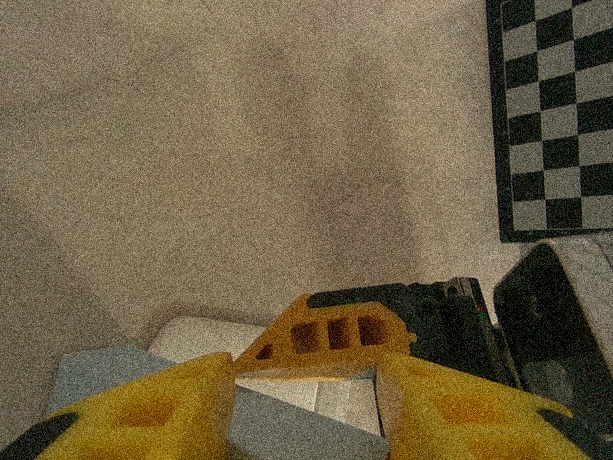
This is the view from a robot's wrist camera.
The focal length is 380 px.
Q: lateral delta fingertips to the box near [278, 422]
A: 0.7 centimeters left
